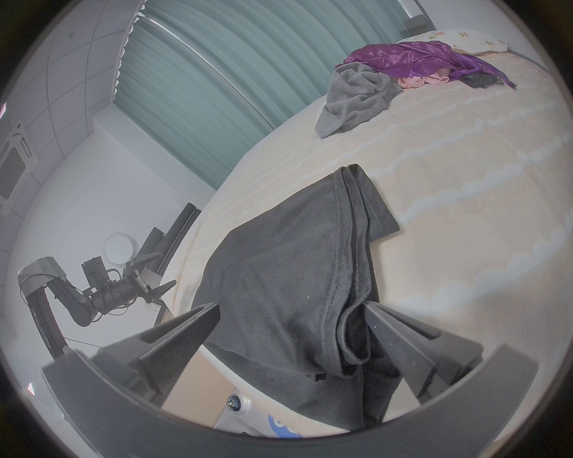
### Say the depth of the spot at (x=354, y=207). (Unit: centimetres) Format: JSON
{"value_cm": 13.9}

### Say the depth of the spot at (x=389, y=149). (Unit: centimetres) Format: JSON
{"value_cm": 16.8}

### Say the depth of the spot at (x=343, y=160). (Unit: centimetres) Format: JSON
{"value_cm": 22.5}

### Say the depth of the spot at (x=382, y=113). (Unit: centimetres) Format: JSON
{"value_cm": 23.0}

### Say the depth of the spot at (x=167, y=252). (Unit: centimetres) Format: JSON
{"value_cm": 187.8}

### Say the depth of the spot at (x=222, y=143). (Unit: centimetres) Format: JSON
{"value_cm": 175.2}

